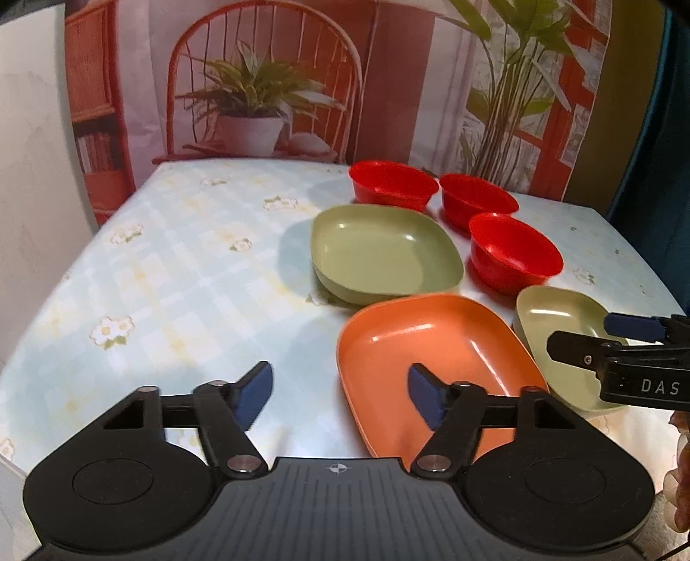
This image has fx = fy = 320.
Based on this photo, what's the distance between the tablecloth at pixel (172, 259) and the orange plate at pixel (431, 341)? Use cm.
26.5
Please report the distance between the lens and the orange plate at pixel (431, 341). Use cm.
25.0
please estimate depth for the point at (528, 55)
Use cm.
40.9
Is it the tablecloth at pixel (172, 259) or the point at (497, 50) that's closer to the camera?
tablecloth at pixel (172, 259)
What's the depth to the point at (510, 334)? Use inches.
9.0
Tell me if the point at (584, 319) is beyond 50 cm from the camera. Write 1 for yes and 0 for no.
0
